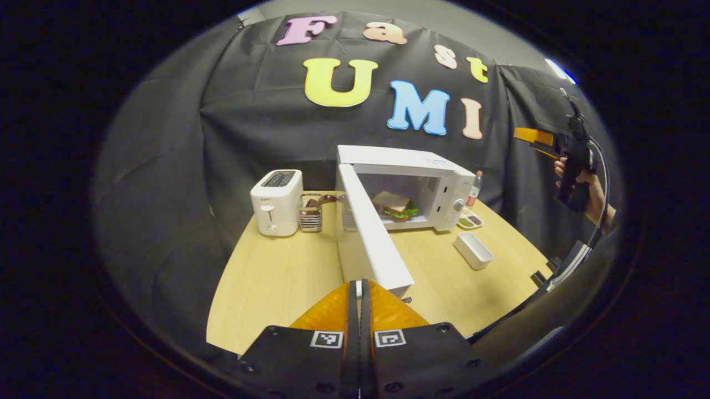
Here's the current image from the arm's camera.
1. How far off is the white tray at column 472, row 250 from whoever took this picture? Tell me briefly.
Looks like 46.0 centimetres.
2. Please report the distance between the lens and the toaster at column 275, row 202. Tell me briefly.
Depth: 47.1 centimetres.
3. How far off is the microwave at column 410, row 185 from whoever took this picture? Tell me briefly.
69.6 centimetres.
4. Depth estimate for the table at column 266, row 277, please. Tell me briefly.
About 38.6 centimetres.
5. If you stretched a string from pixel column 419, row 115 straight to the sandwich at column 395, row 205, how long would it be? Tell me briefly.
Approximately 58.5 centimetres.
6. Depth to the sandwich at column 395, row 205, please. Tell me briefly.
Depth: 62.8 centimetres.
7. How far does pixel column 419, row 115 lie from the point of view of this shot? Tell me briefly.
Looks like 78.0 centimetres.
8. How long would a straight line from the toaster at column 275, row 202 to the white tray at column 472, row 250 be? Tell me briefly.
Straight line: 62.8 centimetres.
